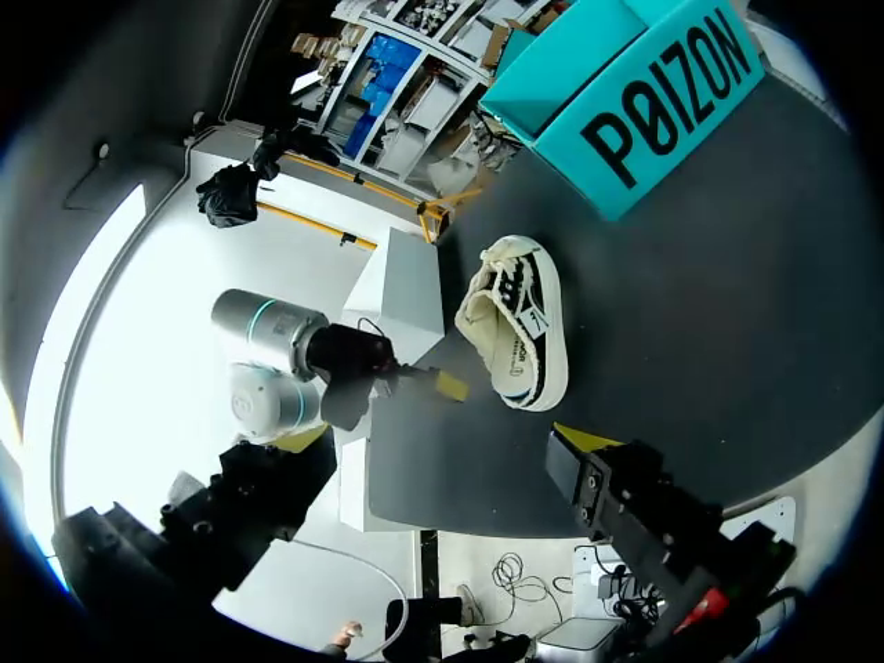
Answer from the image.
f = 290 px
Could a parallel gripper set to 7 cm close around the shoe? No.
